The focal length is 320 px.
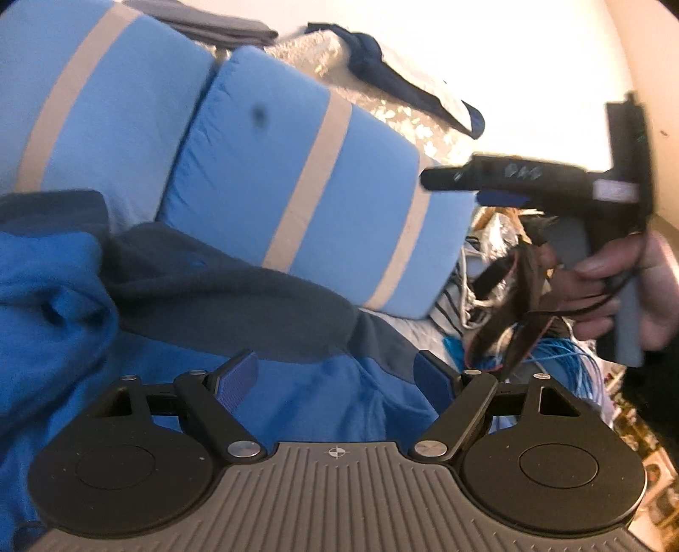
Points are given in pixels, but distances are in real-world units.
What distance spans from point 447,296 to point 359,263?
0.276 m

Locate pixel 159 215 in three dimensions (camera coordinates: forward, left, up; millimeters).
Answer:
(370, 242, 92)

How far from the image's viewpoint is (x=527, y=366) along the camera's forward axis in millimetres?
606

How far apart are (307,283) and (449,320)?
1.376 ft

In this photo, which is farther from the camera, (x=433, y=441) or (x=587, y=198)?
(x=587, y=198)

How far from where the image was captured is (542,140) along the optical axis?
1044 mm

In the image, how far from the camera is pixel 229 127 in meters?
0.368

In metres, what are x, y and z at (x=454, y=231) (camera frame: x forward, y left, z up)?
(0.641, -0.252, 0.113)

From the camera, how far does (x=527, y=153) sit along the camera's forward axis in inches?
41.66

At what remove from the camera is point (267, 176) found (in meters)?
0.411

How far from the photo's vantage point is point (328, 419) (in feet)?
1.004

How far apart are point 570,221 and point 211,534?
22.9 cm

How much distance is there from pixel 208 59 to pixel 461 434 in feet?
1.670

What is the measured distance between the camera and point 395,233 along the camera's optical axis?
21.73 inches

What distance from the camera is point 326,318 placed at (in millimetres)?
404

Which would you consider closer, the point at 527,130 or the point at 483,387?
the point at 483,387

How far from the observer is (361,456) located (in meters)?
0.058

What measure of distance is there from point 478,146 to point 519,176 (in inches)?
28.38

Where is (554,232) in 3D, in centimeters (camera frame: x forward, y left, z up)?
(17.9, -15.0, 3.5)

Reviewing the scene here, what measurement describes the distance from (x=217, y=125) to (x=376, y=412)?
415mm

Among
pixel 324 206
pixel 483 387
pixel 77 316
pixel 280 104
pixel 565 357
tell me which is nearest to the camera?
pixel 483 387

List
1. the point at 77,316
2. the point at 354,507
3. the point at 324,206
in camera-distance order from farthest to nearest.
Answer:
1. the point at 324,206
2. the point at 77,316
3. the point at 354,507

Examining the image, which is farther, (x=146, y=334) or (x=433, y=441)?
(x=146, y=334)
